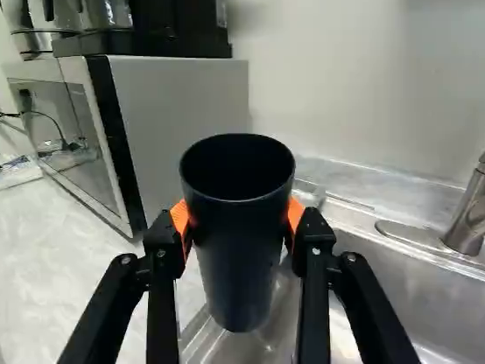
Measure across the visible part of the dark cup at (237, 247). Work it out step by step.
Actual size: about 16.2 cm
Edges: (237, 134), (237, 331)
Apparent size = 331 - 134 = 197 px
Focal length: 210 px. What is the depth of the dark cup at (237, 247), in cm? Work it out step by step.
Distance = focal length * actual size / apparent size = 210 * 16.2 / 197 = 17.3 cm
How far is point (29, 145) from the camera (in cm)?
65.4
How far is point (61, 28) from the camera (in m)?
0.465
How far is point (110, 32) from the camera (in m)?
0.308
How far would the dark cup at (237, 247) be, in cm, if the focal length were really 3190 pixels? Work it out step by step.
Distance = focal length * actual size / apparent size = 3190 * 16.2 / 197 = 262.3 cm
